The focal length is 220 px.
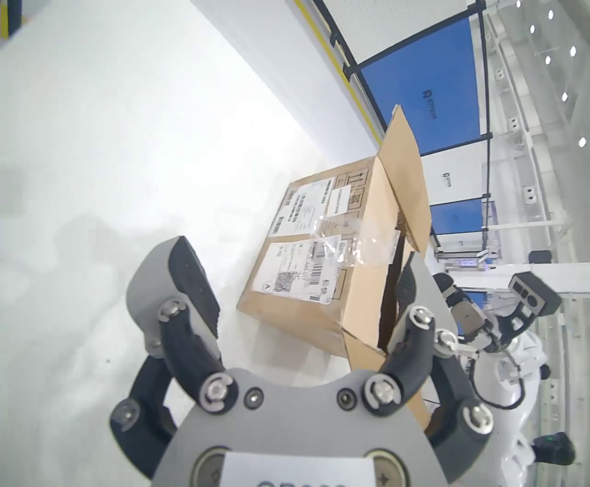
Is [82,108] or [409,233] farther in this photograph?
[409,233]

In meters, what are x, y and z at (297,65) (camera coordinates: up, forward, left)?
(1.215, 1.457, 0.029)

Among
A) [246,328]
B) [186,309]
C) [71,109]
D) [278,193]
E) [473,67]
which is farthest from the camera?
[473,67]

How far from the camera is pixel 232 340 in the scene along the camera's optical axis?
0.950 ft

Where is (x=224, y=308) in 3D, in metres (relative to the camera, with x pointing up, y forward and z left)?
(-0.084, 0.285, 0.100)

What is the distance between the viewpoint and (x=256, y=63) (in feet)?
3.82

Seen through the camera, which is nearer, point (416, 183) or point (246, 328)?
point (246, 328)

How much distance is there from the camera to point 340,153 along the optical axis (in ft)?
6.15

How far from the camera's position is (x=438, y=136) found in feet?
8.58

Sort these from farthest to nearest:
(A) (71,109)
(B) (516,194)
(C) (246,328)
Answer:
(B) (516,194)
(C) (246,328)
(A) (71,109)

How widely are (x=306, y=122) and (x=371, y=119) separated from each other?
1418 millimetres

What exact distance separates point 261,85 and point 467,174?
3.78m

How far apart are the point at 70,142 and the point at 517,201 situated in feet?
27.92

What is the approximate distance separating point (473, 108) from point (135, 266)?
3153 millimetres

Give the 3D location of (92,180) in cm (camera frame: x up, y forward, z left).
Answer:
(5.8, 19.0, 19.0)

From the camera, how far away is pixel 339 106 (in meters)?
1.91

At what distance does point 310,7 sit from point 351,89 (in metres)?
0.75

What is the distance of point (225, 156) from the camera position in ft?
0.98

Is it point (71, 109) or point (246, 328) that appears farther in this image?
point (246, 328)

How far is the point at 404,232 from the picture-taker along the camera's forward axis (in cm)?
40.7

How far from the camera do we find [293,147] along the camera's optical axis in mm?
410

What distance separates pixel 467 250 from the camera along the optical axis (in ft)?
18.41

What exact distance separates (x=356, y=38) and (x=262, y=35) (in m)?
1.08
